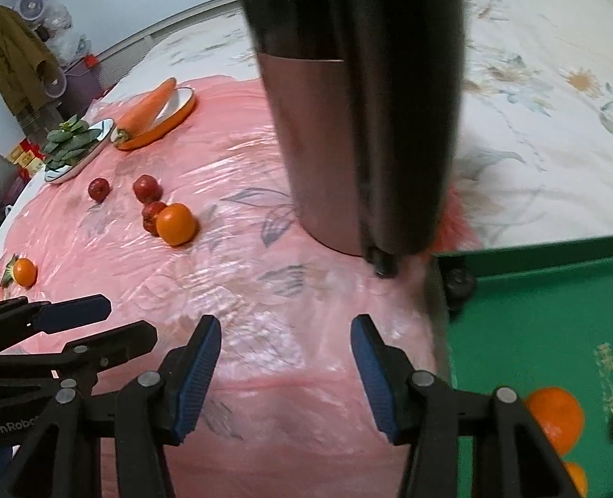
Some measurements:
What is the depth value of point (512, 212)? Use cm.

21.2

Is point (445, 387) or point (110, 267) the nearer one?

point (445, 387)

I need the actual distance from point (502, 271) to point (476, 324), not the on-screen one. Use cm.

4.5

Check which of point (154, 386) and point (476, 324) is farther from the camera.

point (476, 324)

Please tell me the depth of point (502, 271) as seen from the camera. Use cm.

18.3

